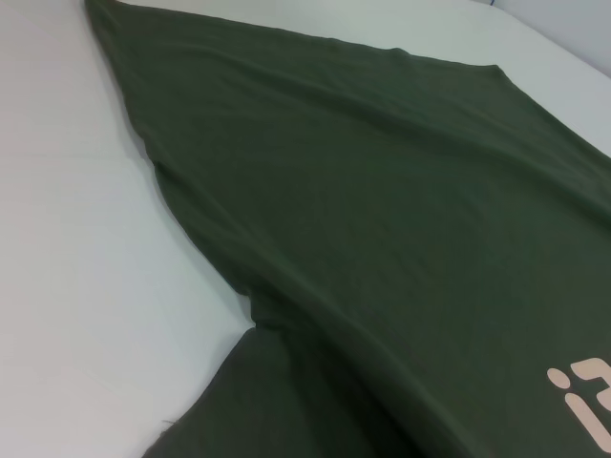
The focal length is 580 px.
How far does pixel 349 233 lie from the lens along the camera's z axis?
14.55 inches

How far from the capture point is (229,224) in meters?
0.334

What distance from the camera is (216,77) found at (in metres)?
0.491

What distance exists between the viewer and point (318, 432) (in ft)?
0.794

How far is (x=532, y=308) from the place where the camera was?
36.4cm

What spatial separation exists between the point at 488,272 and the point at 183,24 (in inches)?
14.70

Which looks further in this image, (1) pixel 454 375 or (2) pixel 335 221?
(2) pixel 335 221

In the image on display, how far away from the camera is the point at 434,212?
42.4 centimetres

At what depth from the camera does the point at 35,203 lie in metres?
0.306

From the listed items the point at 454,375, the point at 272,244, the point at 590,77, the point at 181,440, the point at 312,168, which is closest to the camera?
the point at 181,440

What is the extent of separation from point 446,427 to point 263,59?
1.327 ft

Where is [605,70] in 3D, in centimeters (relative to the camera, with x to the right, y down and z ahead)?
(50.6, -26.9, 96.9)

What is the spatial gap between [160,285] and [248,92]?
0.821ft

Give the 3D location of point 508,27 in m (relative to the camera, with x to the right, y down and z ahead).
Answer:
(0.367, -0.361, 1.029)

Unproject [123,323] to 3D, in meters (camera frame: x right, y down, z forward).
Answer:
(-0.078, 0.041, 0.260)

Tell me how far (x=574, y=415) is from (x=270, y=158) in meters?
0.245

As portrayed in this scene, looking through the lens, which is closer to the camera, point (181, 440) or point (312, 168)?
point (181, 440)

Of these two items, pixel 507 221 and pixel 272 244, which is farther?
pixel 507 221

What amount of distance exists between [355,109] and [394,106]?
51 mm

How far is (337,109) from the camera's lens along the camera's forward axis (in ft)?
1.697

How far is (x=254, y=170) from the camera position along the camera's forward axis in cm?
39.4

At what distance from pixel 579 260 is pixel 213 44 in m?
0.366

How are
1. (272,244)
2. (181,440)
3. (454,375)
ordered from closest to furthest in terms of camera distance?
1. (181,440)
2. (454,375)
3. (272,244)
